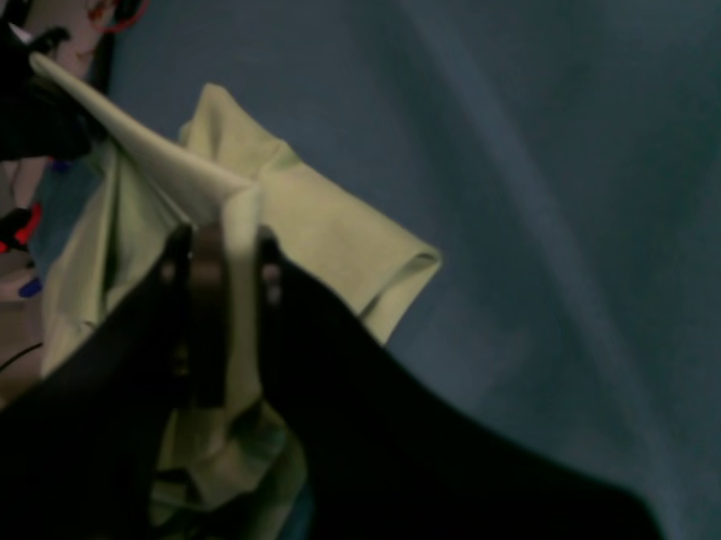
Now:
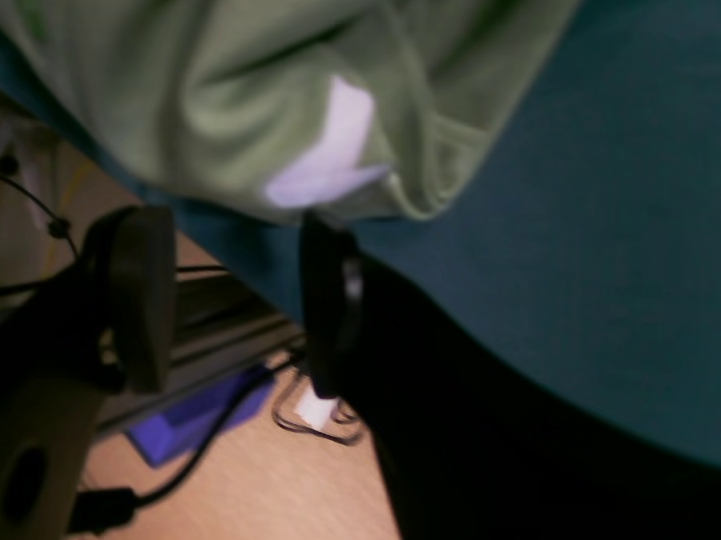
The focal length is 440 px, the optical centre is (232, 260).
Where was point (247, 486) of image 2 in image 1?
out of view
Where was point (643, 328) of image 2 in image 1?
out of view
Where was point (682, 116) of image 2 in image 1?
out of view
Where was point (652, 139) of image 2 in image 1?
out of view
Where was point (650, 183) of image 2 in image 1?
out of view
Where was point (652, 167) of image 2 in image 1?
out of view
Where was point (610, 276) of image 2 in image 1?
out of view
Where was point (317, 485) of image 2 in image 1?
out of view
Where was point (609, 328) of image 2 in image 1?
out of view
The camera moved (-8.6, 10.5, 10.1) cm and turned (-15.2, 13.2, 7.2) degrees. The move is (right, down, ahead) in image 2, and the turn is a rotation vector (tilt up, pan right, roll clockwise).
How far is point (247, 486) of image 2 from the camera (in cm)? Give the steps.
Match in image 1: out of view, so can't triangulate
Depth by eye: about 101.5 cm
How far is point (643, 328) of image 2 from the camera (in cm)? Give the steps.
Match in image 1: out of view, so can't triangulate
Depth by eye: about 9.5 cm
